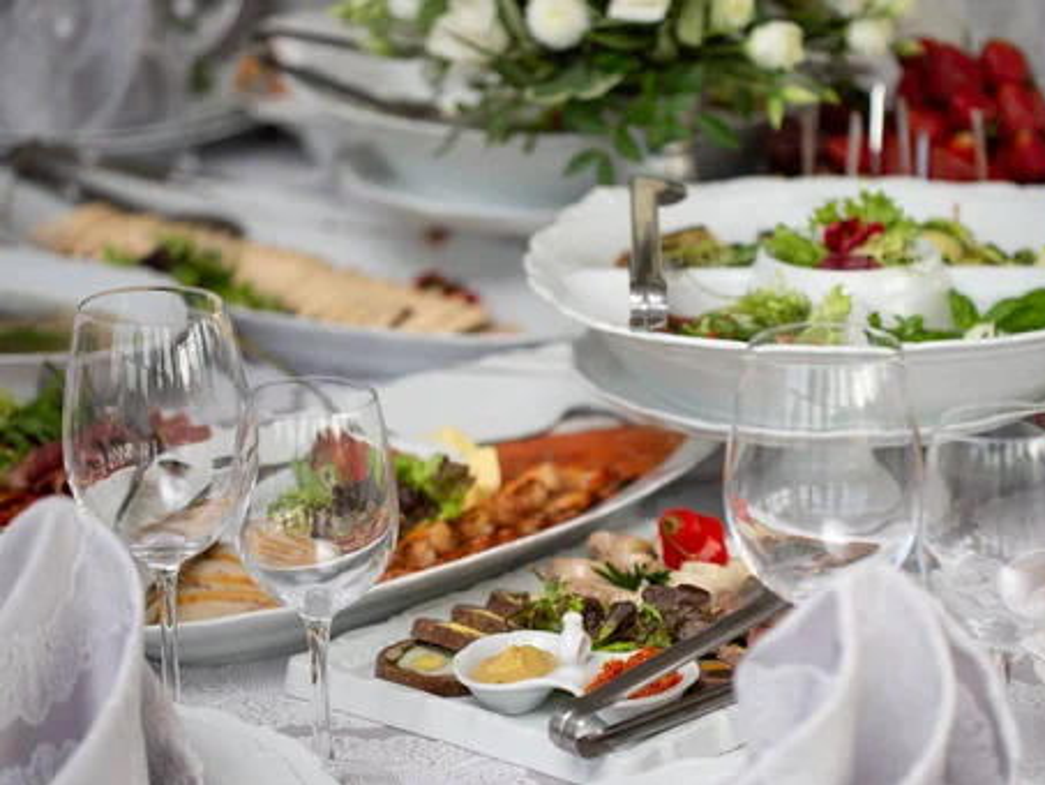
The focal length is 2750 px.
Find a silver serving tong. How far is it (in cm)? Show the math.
Position in the image: (672, 714)
Opposite edges: (564, 749), (787, 606)
Size in pixels = √((787 - 564)² + (749 - 606)²) = 265 px
True size ≈ 11.8 cm
Depth = focal length · true size / size in pixels = 2750 · 11.8 / 265 = 122.5 cm
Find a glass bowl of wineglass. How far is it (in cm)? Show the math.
Position in the image: (822, 455)
Opposite edges: (808, 596), (833, 324)
Size in pixels = √((833 - 808)² + (596 - 324)²) = 273 px
True size ≈ 11.2 cm
Depth = focal length · true size / size in pixels = 2750 · 11.2 / 273 = 112.8 cm
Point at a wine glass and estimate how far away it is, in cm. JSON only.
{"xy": [324, 527], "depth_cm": 114.9}
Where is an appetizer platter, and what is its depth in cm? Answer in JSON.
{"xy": [859, 275], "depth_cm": 148.7}
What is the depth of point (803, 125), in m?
1.91
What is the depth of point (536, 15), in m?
1.77
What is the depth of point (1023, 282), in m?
1.53
